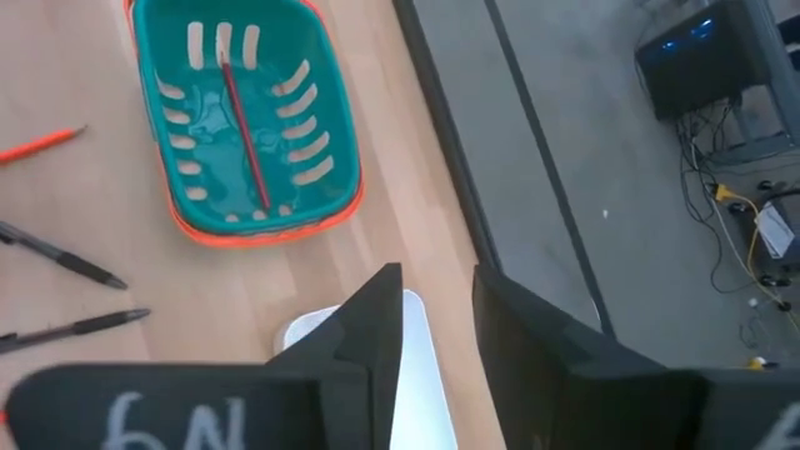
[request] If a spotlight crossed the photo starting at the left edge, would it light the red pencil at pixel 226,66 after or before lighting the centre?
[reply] before
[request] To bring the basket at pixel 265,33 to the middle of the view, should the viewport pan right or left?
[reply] left
